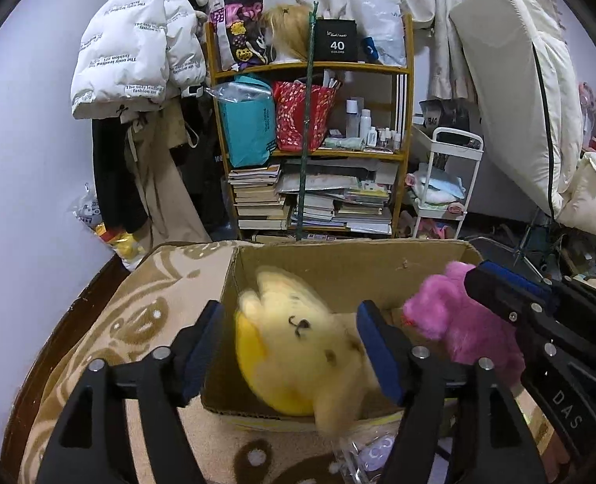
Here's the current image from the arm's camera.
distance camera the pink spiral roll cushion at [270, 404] Can't see any pink spiral roll cushion.
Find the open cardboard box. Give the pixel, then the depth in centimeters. [334, 268], 24.0 centimeters
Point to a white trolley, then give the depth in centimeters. [447, 190], 70.6 centimeters
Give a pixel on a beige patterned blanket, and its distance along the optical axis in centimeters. [157, 300], 30.8 centimeters
